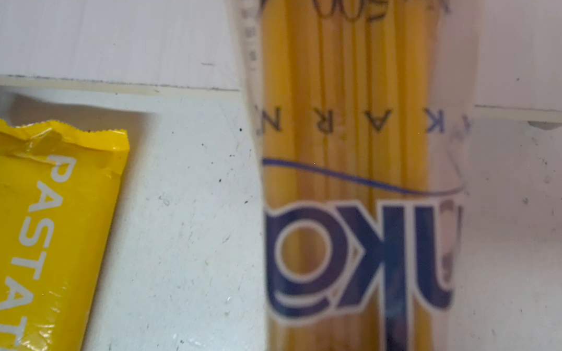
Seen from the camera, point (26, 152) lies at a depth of 21.8 centimeters.
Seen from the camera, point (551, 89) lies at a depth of 11.5 centimeters.
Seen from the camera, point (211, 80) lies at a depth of 15.5 centimeters.
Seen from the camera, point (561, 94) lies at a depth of 11.3 centimeters.
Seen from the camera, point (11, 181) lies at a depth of 21.6 centimeters.
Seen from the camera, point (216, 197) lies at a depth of 21.6 centimeters.
